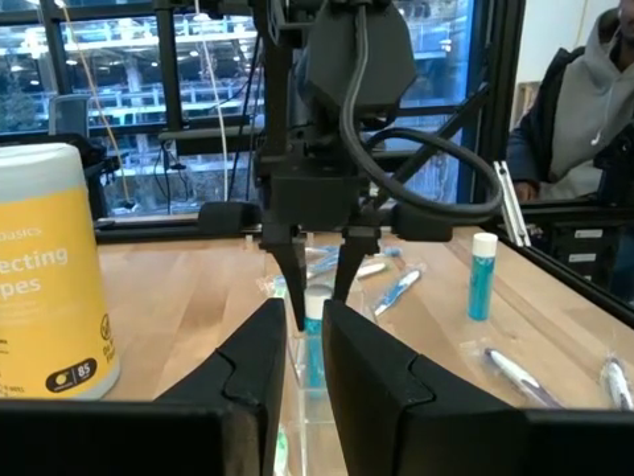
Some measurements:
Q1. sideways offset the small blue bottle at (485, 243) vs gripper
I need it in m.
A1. To line the gripper up with the small blue bottle at (485, 243), it needs to move 0.220 meters to the right.

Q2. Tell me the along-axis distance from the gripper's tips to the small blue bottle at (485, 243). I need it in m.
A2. The small blue bottle at (485, 243) lies ahead of the gripper tips, along the gripper axis, by 0.318 meters.

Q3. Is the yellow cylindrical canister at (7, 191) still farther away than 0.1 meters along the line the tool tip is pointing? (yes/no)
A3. Yes.

